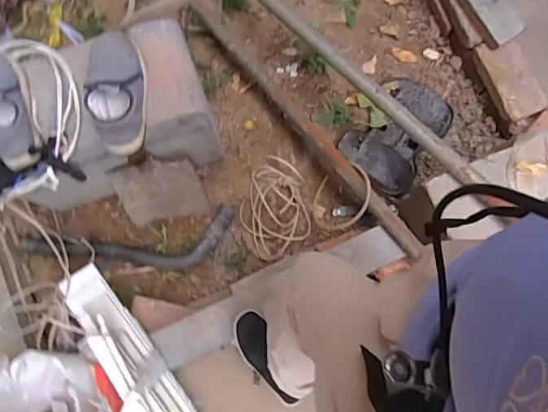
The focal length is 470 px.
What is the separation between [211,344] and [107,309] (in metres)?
0.25

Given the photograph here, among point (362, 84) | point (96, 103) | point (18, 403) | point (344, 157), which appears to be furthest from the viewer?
point (344, 157)

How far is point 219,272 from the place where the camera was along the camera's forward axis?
120.2 cm

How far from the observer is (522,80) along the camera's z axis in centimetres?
126.0

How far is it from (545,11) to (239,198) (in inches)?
41.80

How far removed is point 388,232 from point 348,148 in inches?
9.66

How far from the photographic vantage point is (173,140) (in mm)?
1002

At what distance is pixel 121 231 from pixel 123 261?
0.09 meters

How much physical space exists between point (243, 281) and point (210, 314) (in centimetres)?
11.8

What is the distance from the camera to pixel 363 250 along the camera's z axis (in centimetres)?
111.4

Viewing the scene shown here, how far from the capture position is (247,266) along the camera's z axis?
4.056ft

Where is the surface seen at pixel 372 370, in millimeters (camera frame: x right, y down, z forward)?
(94, 158, 449)

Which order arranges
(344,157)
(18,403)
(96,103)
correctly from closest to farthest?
(96,103), (18,403), (344,157)

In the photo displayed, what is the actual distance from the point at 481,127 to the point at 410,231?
415 mm

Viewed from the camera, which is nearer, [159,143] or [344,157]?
[159,143]

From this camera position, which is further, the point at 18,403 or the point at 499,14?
the point at 499,14

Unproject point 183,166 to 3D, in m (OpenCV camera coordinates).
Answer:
(-0.204, -0.089, 1.043)

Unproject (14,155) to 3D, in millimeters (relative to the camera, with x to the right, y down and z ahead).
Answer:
(-463, -90, 826)

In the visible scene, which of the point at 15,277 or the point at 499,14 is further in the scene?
the point at 499,14

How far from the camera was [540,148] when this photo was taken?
3.493 feet

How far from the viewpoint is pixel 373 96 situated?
108.9 cm

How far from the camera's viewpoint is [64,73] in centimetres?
86.8

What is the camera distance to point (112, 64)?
808mm
